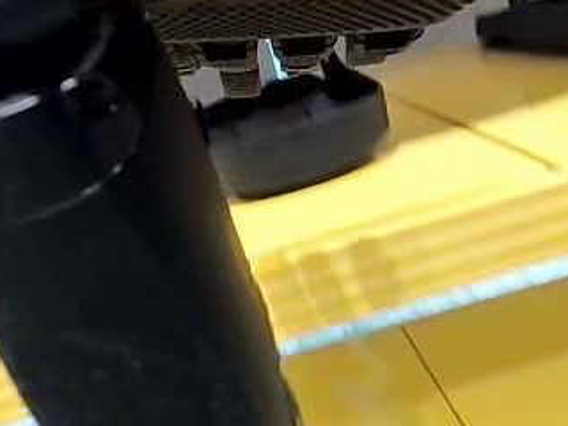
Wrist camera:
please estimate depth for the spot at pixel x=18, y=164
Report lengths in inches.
2.2
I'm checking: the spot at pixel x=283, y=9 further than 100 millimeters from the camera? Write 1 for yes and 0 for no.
0
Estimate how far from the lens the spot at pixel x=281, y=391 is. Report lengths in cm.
8.7
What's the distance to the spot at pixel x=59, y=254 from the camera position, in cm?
6.0
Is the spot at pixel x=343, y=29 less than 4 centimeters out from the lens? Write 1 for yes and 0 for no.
0
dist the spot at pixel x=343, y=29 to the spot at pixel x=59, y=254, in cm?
5.5
